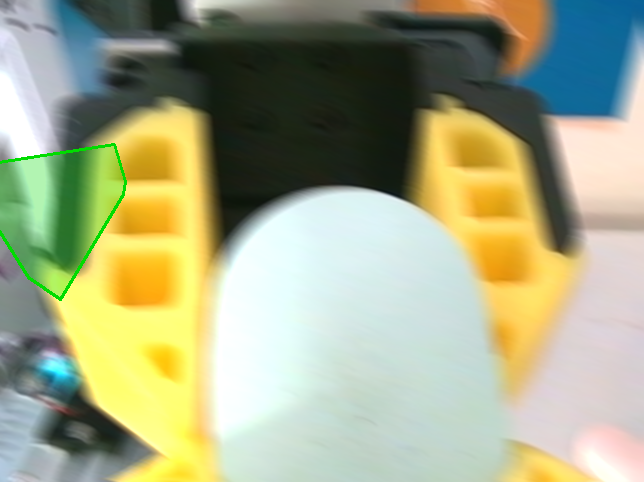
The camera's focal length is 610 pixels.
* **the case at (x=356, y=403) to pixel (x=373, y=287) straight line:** 0.6 in.
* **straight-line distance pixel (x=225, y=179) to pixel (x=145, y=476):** 3.3 in.
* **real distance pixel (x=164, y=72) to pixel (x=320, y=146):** 1.5 in.
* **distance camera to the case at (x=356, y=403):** 3.0 in.
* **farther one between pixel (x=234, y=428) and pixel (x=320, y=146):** Pixel (x=320, y=146).
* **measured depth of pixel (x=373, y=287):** 3.3 in.
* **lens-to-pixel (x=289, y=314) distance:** 3.2 in.
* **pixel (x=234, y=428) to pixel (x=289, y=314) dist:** 0.6 in.
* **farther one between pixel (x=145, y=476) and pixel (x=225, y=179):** Pixel (x=225, y=179).
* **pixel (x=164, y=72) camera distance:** 5.0 in.
